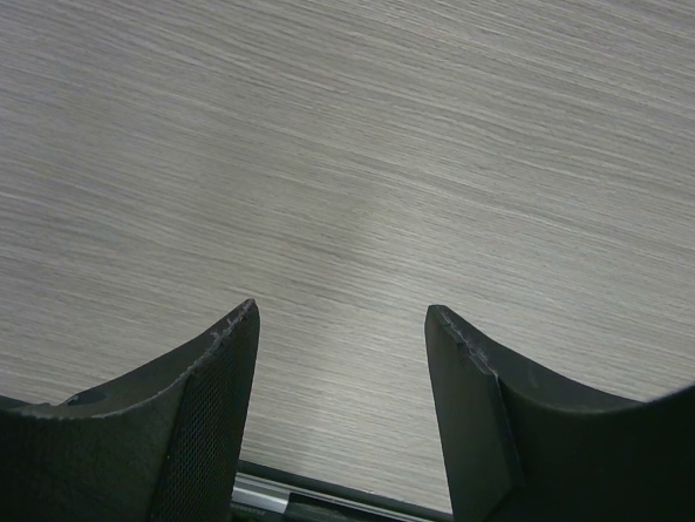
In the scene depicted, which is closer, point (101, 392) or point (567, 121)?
point (101, 392)

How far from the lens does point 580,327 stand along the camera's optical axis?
32.4 centimetres

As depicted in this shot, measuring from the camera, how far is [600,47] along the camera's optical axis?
1.014 ft

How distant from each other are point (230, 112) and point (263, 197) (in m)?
0.061

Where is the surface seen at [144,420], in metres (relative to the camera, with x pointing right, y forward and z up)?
(-0.029, 0.066, -0.023)

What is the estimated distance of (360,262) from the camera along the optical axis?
318mm

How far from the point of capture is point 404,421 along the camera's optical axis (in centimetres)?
32.8

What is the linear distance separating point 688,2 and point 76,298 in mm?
466

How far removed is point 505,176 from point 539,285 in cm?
8.0

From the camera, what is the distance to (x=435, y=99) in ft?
1.017

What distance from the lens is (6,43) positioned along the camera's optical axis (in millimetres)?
303

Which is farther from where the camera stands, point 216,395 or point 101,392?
point 216,395

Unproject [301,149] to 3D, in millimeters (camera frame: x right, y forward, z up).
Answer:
(-31, 311, 75)

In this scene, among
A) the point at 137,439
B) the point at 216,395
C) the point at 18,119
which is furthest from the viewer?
the point at 18,119

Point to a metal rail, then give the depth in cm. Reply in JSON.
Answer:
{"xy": [261, 497], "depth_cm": 33.2}

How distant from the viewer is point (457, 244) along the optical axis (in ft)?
1.044

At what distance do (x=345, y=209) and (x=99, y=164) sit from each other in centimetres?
16.8

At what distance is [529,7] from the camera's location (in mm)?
306
